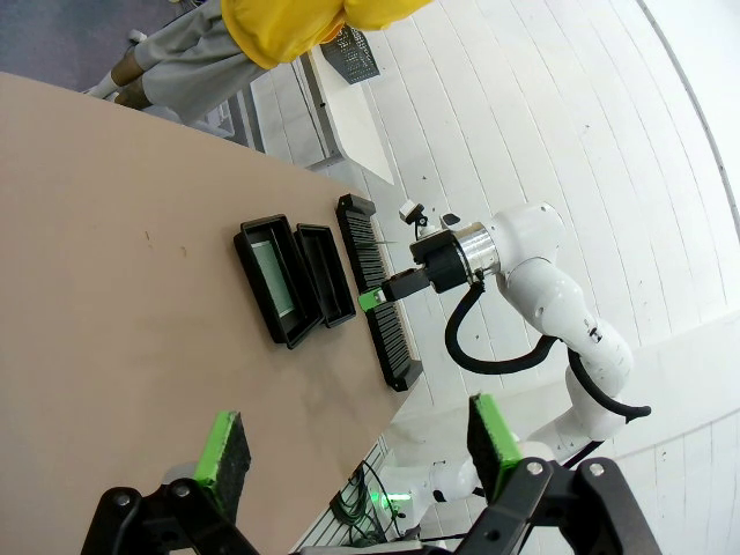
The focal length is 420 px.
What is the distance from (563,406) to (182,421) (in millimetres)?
1962

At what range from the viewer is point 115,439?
304 mm

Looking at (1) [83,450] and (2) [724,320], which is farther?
(2) [724,320]

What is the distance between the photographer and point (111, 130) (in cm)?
38.9

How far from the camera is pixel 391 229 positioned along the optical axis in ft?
7.146

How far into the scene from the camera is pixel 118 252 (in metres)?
0.371

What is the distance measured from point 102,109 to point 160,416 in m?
0.343

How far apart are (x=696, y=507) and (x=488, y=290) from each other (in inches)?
70.83

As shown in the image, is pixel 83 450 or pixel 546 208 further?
pixel 546 208

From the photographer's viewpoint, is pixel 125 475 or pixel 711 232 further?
pixel 711 232

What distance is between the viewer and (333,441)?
0.656m

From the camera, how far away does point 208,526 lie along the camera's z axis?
0.078 meters

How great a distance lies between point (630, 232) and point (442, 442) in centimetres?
147.0

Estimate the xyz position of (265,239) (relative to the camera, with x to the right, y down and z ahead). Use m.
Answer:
(-0.162, -0.068, 0.642)

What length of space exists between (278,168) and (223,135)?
1613 mm

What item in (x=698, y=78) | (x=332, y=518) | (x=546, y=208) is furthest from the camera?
(x=698, y=78)

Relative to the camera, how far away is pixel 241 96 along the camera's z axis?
245.0 cm

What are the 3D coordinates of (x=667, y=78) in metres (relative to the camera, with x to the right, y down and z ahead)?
(1.568, -1.073, 1.599)

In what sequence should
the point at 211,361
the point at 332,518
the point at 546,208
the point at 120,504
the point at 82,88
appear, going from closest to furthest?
the point at 120,504 → the point at 211,361 → the point at 546,208 → the point at 332,518 → the point at 82,88

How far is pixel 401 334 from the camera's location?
3.534 feet

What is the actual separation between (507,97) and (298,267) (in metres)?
1.776

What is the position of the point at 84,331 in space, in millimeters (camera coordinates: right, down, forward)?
(-250, 43, 309)

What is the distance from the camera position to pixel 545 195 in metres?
1.913
